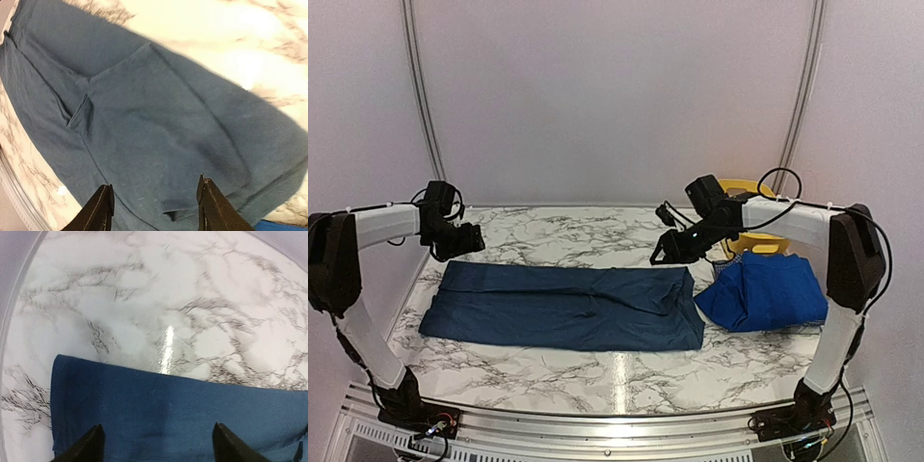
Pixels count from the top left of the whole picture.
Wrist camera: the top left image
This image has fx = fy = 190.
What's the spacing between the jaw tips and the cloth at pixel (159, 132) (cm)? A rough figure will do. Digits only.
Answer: 10
